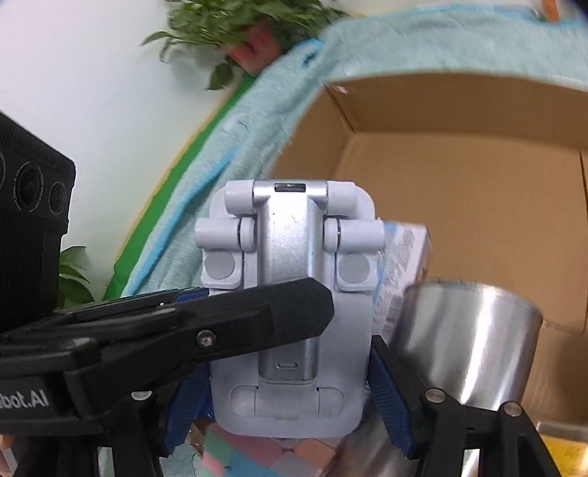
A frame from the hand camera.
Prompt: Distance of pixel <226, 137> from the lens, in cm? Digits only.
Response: 45.5

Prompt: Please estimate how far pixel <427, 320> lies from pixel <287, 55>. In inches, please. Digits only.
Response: 24.8

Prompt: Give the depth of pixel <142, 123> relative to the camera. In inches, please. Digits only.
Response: 23.8

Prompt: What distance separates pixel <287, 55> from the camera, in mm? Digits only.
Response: 543

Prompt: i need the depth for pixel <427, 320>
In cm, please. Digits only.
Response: 11.2

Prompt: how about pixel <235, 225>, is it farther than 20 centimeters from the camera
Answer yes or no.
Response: no

